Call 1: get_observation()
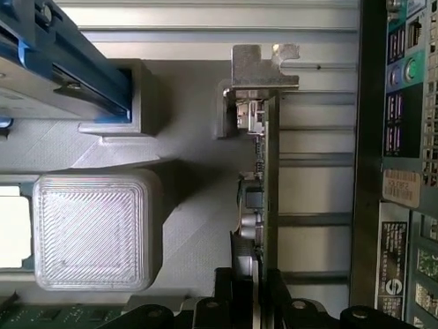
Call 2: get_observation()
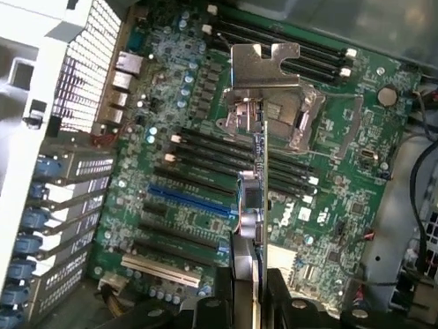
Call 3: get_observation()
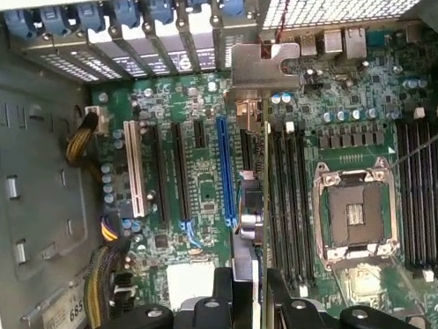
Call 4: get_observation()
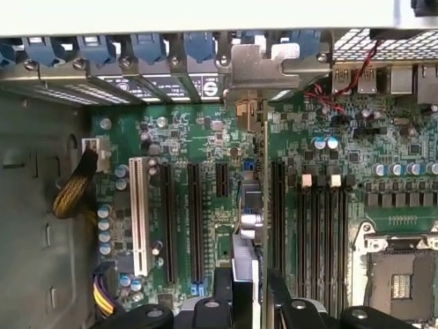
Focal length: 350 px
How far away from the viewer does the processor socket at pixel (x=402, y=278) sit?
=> about 261 mm
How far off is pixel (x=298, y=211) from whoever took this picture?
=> about 256 mm
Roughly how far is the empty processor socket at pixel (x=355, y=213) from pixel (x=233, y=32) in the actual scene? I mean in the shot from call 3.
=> about 200 mm
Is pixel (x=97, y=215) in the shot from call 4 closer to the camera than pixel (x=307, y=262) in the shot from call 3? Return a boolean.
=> true
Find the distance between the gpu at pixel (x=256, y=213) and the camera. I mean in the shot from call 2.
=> about 144 mm
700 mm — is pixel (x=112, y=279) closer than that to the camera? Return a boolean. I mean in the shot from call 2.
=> true
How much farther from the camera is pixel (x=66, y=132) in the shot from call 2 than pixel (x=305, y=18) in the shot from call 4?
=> 177 mm
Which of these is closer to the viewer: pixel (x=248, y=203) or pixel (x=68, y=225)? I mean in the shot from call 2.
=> pixel (x=248, y=203)
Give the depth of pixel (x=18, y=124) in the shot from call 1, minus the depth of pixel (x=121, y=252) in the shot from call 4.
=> -44 mm
